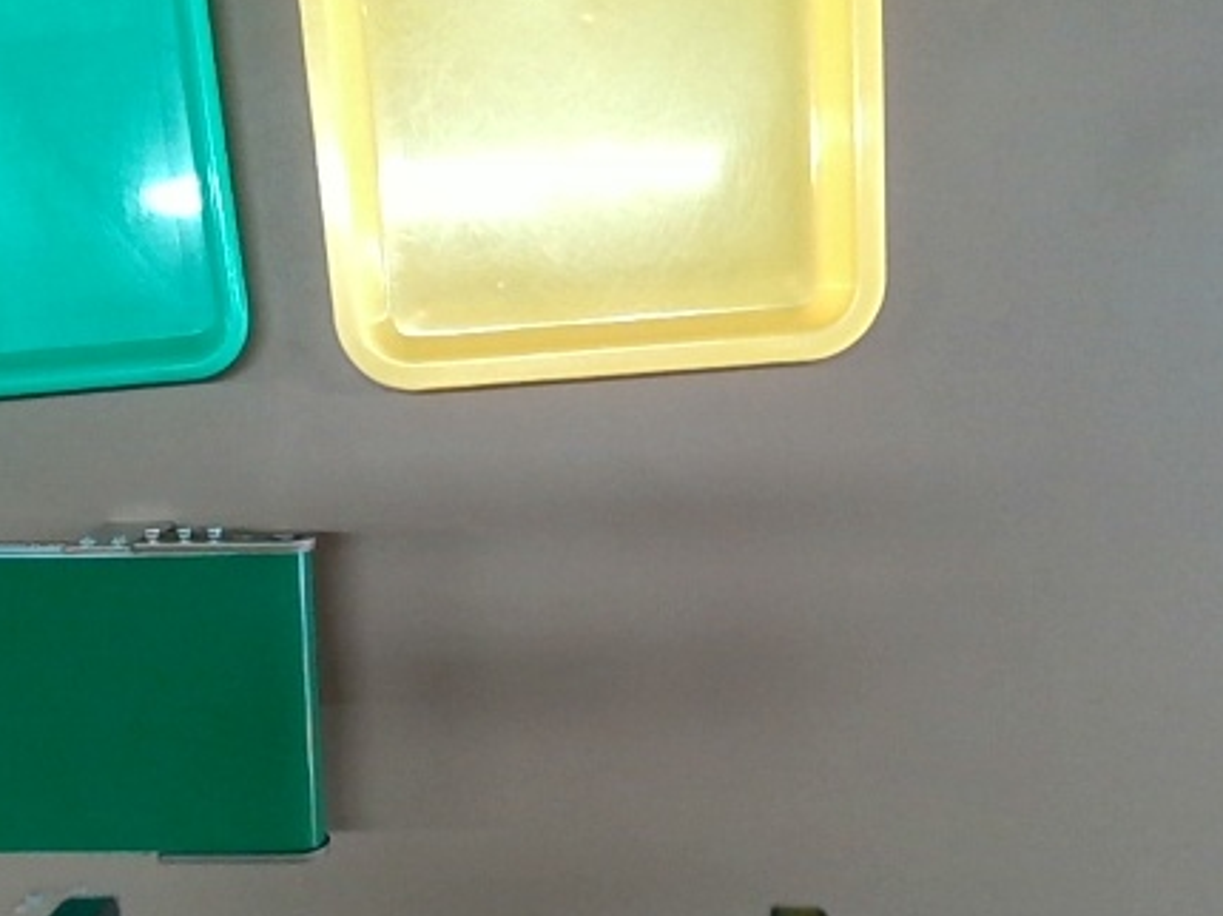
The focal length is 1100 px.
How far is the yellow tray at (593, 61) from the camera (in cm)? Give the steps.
Real span ≈ 26.6 cm
Edges: (313, 118), (879, 108)
Span in the image = √((879 − 313)² + (118 − 108)²) = 566 px
Distance = focal length × real span / span in the image = 1100 × 26.6 / 566 = 51.7 cm
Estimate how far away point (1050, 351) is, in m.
0.556
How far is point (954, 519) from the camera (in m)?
0.573
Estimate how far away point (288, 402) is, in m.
0.560
